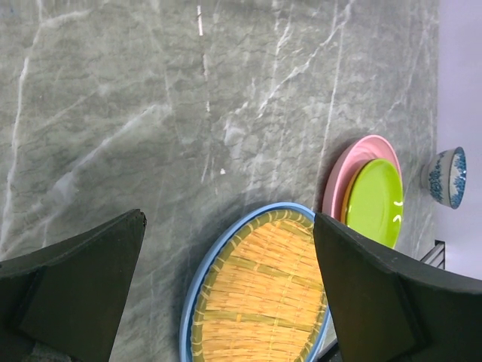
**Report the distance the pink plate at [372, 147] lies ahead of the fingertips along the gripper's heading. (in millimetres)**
approx. 213 mm

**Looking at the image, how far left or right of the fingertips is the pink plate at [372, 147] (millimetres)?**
right by 183 mm

